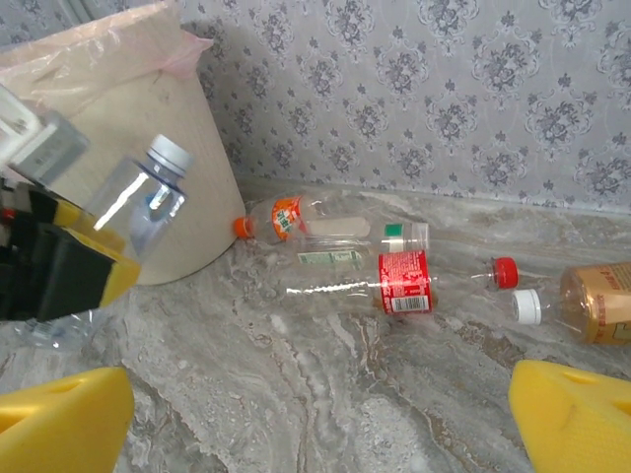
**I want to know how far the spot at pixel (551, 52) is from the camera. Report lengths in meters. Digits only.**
0.382

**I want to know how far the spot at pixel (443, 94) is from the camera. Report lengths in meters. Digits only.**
0.463

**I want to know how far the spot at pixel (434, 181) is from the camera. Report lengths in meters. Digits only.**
0.552

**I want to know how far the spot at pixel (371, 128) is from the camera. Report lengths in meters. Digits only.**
0.544

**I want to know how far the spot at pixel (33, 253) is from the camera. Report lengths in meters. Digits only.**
0.235

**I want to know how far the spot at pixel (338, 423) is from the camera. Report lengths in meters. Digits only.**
0.332

